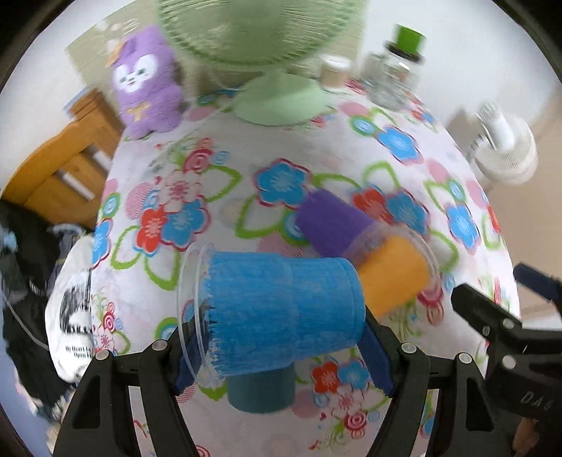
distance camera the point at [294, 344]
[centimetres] About 8.4 centimetres.
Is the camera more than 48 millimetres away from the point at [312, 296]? Yep.
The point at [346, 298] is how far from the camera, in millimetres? About 92 millimetres.
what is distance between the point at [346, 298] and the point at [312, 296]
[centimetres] About 1.7 centimetres.
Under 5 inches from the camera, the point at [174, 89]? Nope.
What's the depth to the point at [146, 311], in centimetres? About 22.5 centimetres.
